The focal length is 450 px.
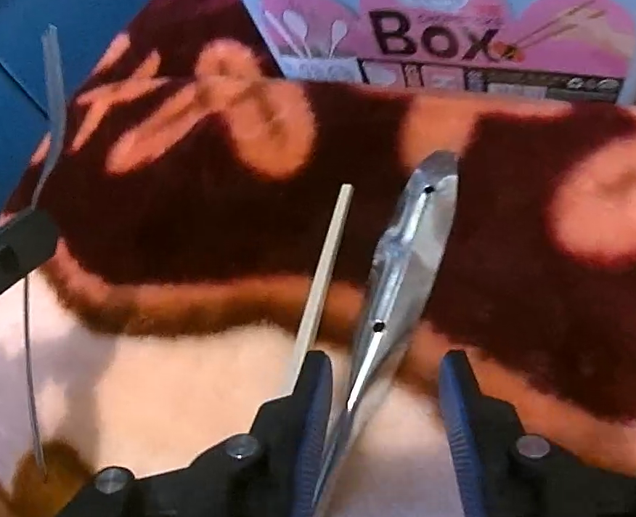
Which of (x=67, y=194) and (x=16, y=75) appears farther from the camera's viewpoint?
(x=16, y=75)

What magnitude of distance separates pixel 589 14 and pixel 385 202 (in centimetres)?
10.7

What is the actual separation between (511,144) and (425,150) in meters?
0.035

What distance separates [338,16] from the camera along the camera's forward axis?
16.7cm

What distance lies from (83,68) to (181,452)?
626 mm

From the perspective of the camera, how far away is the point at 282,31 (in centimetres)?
19.0

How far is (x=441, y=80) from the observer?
0.605 ft

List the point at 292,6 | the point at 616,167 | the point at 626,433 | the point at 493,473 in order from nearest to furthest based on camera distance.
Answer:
1. the point at 493,473
2. the point at 626,433
3. the point at 616,167
4. the point at 292,6

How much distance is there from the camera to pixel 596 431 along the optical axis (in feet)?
0.345

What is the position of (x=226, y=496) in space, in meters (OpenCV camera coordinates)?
(-0.017, 0.041, 0.069)

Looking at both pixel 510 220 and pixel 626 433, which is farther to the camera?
pixel 510 220

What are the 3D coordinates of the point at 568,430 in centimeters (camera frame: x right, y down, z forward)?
(7.2, 5.2, 10.9)

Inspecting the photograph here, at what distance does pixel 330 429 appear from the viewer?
0.435ft

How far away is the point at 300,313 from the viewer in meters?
0.157

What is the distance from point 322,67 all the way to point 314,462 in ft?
0.592

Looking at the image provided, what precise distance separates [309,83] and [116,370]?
16.4cm

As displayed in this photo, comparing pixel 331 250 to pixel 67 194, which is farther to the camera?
pixel 67 194

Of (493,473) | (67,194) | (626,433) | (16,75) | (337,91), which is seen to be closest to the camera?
(493,473)

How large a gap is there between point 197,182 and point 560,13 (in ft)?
0.562

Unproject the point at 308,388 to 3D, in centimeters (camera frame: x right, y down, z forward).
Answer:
(-0.3, 3.1, 10.3)

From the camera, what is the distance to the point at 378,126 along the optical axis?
0.603 feet

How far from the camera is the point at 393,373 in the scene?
0.135 m

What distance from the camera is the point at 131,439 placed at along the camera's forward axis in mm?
159
